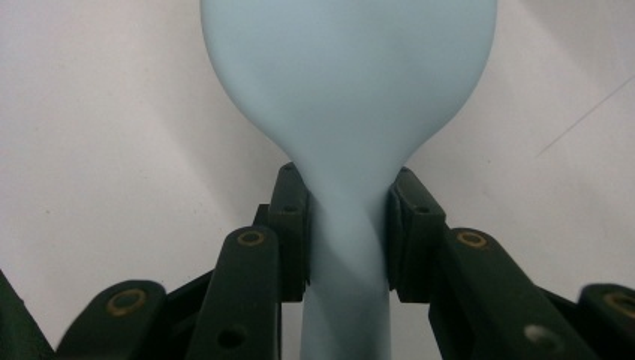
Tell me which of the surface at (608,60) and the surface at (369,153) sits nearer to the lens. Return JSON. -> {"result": "surface at (369,153)"}
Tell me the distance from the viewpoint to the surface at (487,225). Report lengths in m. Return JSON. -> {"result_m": 0.137}
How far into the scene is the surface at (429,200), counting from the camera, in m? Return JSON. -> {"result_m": 0.081}
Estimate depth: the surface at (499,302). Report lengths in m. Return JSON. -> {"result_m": 0.054}
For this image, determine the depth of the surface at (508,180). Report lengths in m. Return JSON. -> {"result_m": 0.139}
